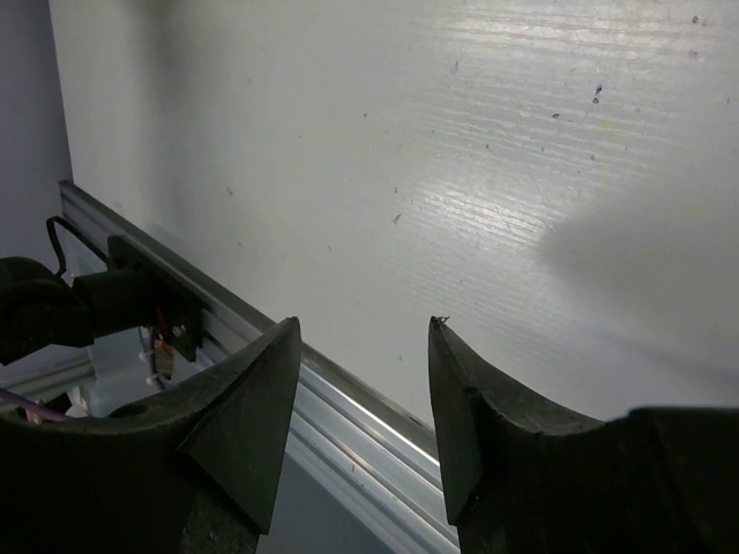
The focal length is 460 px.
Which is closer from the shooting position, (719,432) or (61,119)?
(719,432)

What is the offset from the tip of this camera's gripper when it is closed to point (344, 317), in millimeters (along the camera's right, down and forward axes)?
(-16, 8, 132)

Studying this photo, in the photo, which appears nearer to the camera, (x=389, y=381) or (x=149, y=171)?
(x=389, y=381)

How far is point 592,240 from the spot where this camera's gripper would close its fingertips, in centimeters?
9.6

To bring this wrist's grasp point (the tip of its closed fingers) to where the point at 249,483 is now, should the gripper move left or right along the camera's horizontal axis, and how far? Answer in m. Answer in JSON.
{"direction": "left", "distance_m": 0.022}

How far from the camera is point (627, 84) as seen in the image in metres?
0.15

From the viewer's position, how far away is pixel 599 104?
16.1 cm

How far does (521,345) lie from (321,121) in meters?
0.16

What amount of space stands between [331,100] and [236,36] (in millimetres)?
102

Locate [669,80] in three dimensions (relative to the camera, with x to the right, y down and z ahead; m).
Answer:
(0.095, -0.063, 0.146)

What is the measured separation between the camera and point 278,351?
119 mm

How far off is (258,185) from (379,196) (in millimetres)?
113

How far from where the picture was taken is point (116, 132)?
46.7 centimetres

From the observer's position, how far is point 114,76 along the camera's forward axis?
17.30 inches

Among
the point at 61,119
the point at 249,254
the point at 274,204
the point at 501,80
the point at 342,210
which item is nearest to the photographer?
the point at 501,80

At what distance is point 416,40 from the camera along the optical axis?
0.21 m

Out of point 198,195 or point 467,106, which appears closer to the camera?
point 467,106

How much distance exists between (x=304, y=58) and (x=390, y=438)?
0.749ft

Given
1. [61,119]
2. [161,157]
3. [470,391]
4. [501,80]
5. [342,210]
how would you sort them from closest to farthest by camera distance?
[470,391], [501,80], [342,210], [161,157], [61,119]

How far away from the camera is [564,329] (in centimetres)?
18.8

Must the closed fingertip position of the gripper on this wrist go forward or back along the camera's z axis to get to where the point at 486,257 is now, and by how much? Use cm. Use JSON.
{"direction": "forward", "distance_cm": 5.7}

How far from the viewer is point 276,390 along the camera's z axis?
4.61 inches

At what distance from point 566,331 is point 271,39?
235mm

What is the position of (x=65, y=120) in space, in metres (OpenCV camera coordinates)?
(-0.421, -0.207, 0.601)

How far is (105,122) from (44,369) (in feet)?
1.43

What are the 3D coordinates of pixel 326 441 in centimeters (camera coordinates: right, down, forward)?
(-3.7, 11.8, 32.1)

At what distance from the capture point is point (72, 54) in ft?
1.66
